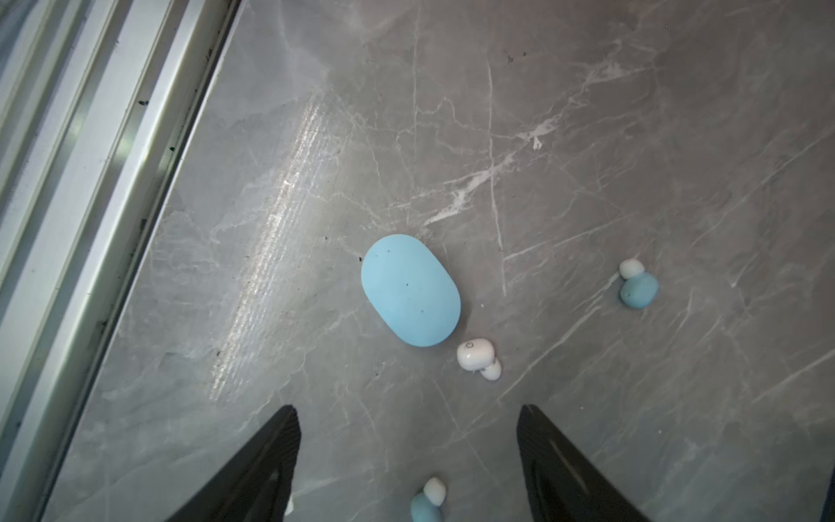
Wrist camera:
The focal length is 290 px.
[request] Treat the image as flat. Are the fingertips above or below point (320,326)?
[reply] below
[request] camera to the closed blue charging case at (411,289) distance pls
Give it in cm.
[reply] about 15.0 centimeters
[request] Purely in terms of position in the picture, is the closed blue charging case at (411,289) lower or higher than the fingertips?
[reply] higher
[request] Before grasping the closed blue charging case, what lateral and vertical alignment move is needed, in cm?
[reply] right: 0.3 centimeters, up: 0.4 centimeters
